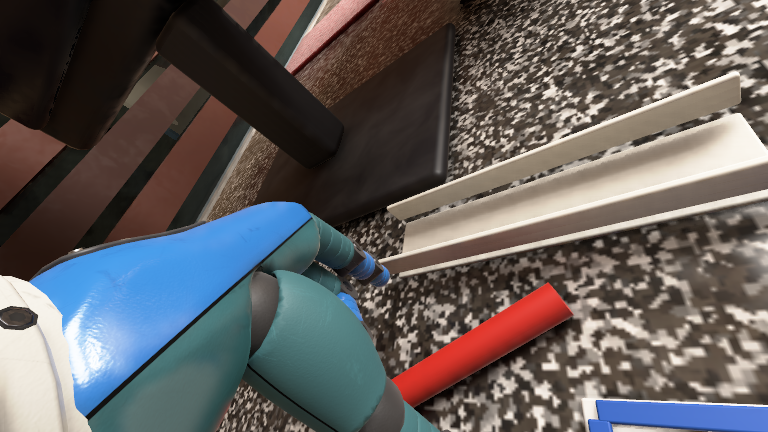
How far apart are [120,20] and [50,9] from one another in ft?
0.161

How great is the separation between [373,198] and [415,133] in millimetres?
75

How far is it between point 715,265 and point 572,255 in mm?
54

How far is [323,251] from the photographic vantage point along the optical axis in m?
0.149

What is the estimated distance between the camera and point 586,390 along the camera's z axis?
0.143 m

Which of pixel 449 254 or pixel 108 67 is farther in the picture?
pixel 108 67

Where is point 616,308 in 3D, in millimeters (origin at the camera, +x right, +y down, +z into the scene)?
(105, 42, 152)

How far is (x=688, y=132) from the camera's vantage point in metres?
0.169

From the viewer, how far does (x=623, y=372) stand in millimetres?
138

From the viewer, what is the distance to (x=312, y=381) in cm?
8.0

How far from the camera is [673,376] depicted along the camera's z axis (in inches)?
5.04

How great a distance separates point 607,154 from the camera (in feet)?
0.639

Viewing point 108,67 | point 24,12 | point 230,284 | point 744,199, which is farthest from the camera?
point 108,67

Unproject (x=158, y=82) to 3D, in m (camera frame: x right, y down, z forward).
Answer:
(-0.508, -0.301, 0.755)

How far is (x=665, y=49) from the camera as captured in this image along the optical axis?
207 mm

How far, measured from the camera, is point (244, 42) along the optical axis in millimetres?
344

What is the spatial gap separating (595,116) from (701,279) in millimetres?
118

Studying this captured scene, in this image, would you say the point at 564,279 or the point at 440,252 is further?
the point at 440,252

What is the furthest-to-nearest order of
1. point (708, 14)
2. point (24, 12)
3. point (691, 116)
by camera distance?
point (24, 12)
point (708, 14)
point (691, 116)

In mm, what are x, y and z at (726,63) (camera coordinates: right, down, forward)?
(182, -81, 178)

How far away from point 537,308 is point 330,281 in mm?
99

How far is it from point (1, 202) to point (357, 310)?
2.240 feet
